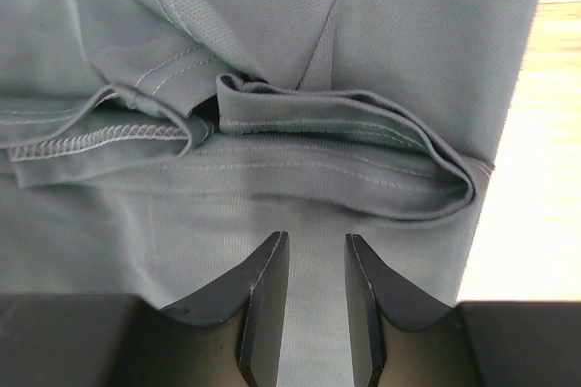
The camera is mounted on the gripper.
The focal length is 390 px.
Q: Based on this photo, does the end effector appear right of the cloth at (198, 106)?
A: Yes
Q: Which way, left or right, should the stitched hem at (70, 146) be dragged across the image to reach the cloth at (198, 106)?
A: Right
